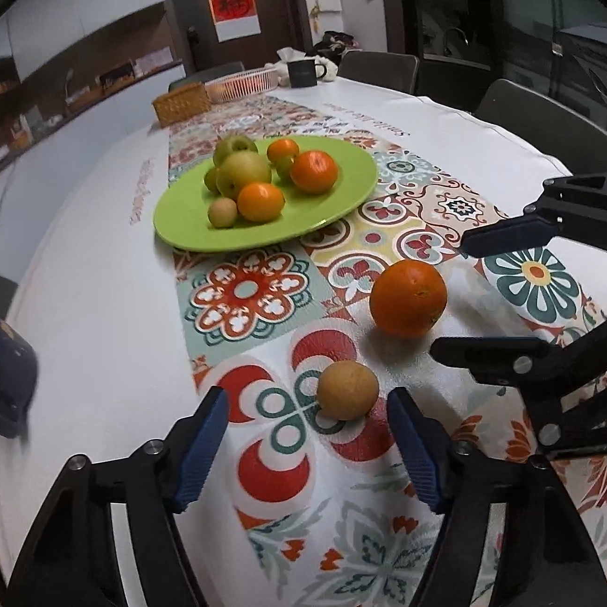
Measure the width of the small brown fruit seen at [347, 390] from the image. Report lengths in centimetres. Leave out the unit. 2.8
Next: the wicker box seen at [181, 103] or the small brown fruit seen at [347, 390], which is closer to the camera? small brown fruit
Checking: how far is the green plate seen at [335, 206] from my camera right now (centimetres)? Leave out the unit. 20.6
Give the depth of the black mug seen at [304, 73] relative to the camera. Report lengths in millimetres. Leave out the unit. 621
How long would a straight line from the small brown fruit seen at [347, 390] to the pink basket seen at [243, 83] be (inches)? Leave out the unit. 35.6
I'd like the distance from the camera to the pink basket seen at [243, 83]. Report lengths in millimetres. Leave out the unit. 623
